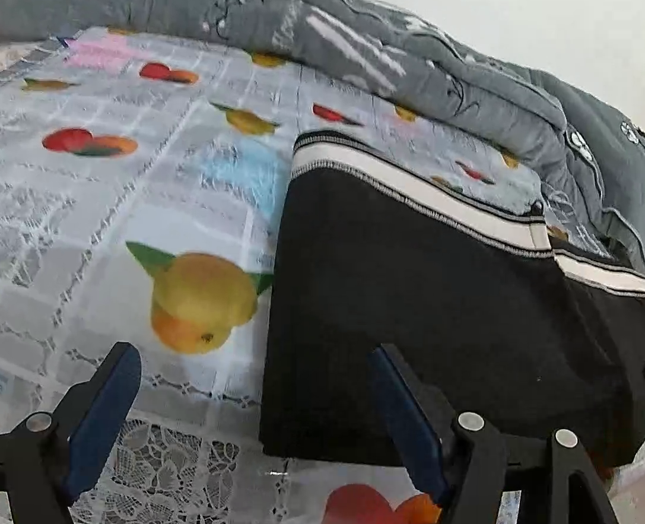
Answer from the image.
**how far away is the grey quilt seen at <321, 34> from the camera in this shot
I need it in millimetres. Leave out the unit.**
478

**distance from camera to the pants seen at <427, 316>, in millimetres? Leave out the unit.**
204

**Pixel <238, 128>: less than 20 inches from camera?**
yes

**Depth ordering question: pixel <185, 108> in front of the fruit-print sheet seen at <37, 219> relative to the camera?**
no

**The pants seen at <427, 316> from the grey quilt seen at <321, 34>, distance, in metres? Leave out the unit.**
0.465

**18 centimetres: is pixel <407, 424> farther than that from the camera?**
no

